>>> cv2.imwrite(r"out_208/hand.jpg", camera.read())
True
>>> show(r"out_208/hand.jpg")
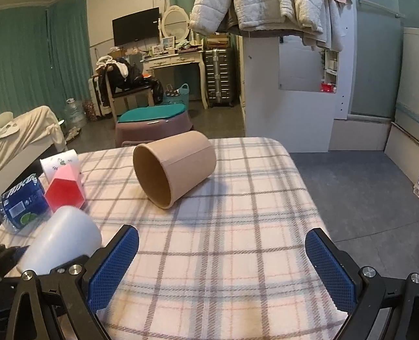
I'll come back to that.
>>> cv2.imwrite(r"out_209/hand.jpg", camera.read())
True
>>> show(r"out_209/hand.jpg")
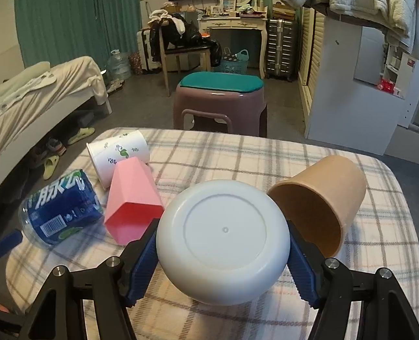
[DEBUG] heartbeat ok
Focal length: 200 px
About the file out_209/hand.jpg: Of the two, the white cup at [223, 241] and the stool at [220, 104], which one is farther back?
stool

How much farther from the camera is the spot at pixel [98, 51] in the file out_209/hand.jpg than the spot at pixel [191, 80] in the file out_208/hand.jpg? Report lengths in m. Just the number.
0.37

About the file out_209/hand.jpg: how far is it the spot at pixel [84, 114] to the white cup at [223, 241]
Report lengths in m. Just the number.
1.97

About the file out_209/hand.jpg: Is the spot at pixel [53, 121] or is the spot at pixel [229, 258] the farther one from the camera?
spot at pixel [53, 121]

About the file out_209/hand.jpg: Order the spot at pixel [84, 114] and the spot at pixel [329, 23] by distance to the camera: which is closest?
spot at pixel [329, 23]

